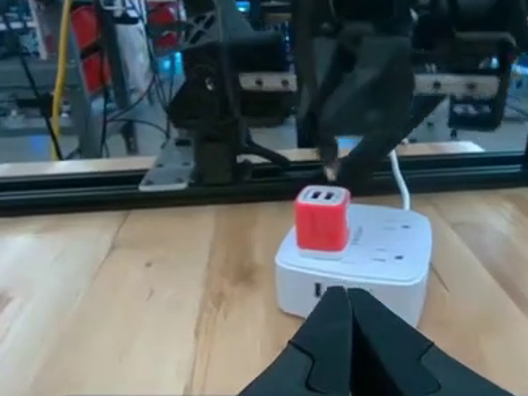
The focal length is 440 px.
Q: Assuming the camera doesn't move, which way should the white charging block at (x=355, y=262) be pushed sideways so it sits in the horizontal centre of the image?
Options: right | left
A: left
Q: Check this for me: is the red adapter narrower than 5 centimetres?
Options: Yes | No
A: Yes
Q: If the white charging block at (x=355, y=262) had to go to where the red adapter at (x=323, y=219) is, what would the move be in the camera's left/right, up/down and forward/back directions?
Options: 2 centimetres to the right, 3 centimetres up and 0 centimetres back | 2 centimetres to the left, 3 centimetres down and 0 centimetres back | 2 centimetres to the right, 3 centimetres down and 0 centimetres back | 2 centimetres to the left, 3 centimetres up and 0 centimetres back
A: 2 centimetres to the left, 3 centimetres up and 0 centimetres back
